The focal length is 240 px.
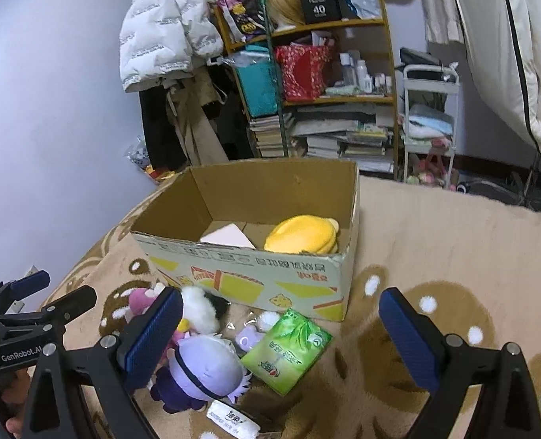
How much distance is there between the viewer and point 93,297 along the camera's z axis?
15.2 centimetres

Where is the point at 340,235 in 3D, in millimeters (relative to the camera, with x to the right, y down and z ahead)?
(94, 21, 316)

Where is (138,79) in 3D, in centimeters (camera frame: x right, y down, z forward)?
(-50.1, -52.4, 70.5)

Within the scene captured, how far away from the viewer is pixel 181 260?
0.249 metres

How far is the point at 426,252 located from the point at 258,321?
0.229 meters

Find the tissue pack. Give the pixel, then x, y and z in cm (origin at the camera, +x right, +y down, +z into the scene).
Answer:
(288, 347), at (1.6, 11.6, 20.0)

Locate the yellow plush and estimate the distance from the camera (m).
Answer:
(302, 235), 0.279 m

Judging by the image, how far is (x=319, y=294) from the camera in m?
0.204

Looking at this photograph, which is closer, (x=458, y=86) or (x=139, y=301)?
(x=139, y=301)

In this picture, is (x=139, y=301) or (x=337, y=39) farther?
(x=337, y=39)

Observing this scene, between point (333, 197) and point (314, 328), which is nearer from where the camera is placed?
point (314, 328)

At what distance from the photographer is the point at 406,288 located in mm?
240

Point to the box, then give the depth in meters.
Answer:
(242, 270), 0.216 meters

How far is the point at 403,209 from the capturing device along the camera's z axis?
0.338 m

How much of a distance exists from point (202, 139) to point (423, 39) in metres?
1.184

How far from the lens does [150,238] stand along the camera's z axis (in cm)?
23.7

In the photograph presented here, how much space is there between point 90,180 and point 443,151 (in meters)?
1.554

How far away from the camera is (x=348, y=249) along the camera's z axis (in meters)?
0.173

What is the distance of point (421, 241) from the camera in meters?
0.283

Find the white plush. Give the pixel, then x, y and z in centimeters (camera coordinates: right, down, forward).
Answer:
(200, 307), at (-7.5, 9.4, 24.2)

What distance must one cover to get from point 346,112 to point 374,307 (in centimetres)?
94.8

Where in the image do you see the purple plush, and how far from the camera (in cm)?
(207, 372), 18.4 cm

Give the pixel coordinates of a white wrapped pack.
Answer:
(232,423)
